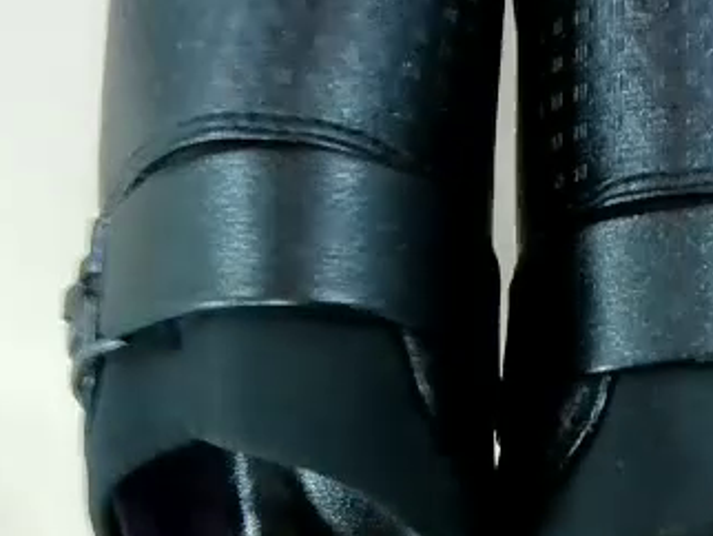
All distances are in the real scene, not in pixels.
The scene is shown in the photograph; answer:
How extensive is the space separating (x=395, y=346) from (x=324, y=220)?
0.018m

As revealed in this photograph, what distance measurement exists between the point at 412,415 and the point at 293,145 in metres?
0.037

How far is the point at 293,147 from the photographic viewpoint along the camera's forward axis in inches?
3.94

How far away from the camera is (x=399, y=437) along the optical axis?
0.097 metres

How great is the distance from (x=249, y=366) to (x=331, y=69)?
3.9 centimetres

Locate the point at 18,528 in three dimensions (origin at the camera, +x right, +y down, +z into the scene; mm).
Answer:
(-186, 136, 393)

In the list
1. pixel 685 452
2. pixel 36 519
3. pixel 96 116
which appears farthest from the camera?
pixel 36 519

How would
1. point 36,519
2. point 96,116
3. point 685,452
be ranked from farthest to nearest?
point 36,519
point 96,116
point 685,452

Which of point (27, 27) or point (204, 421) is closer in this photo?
point (204, 421)

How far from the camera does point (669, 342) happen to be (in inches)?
3.52

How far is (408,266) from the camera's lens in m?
0.100

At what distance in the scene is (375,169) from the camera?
10.1cm

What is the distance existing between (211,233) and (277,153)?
0.013 metres

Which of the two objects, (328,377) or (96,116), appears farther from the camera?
(96,116)

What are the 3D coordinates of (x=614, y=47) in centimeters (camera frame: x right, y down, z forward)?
(3.5, -3.1, 10.3)

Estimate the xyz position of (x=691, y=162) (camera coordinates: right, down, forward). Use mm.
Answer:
(42, -14, 95)

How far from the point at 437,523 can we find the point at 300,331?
3.0cm

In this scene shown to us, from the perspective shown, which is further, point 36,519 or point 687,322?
point 36,519

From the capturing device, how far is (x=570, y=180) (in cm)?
10.7

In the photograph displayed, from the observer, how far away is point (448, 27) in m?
0.111

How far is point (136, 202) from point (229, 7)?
29 mm

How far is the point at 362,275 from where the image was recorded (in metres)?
0.096

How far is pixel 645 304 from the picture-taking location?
0.093 m
